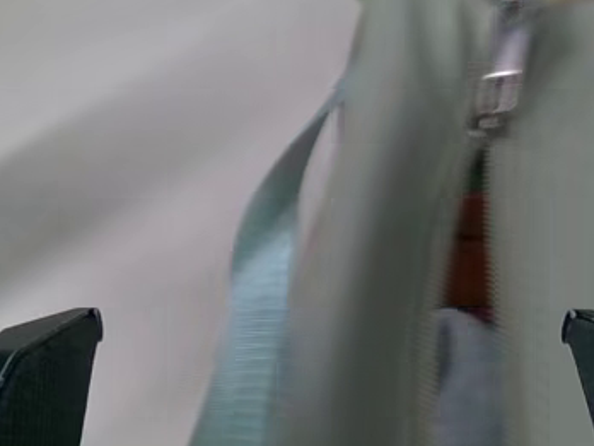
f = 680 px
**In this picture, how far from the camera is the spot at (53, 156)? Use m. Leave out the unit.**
0.341

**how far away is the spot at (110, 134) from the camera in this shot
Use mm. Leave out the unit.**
349

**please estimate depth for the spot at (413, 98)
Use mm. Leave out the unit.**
160

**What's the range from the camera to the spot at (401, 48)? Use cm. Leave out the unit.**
16.7

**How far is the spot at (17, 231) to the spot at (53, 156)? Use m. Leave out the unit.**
0.047

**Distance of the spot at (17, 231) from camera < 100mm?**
Nope.

